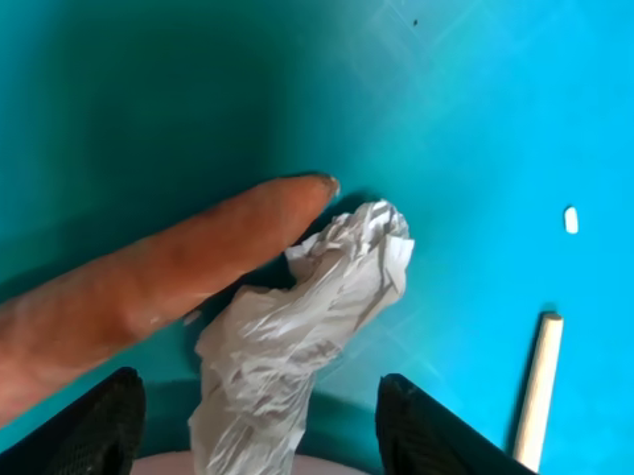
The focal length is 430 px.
For the TCP to aim directly at the small white scrap located at <572, 224>, the required in-plane correction is 0.075 m to the right and 0.031 m up.
Projected onto the approach axis, the distance from the fingertips to the small white scrap located at <572, 224> comes to 0.021 m.
